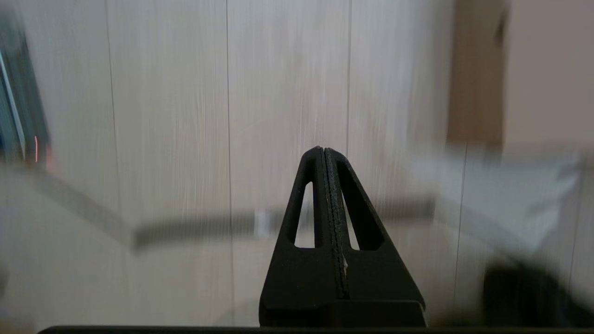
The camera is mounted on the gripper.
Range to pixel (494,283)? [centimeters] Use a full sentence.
From the viewpoint of this photo, pixel (494,283) is 48.9 centimeters away.

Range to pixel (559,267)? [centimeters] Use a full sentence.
From the viewpoint of this photo, pixel (559,267) is 49.4 centimeters away.

